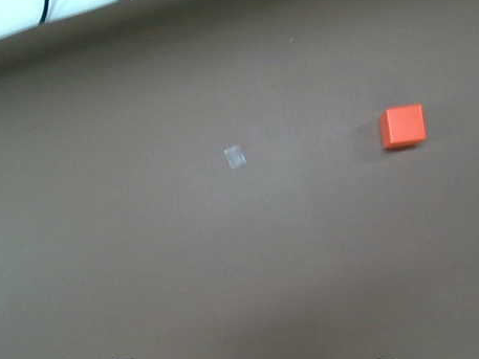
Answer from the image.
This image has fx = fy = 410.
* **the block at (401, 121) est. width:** 5.9 centimetres
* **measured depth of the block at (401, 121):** 55.6 centimetres
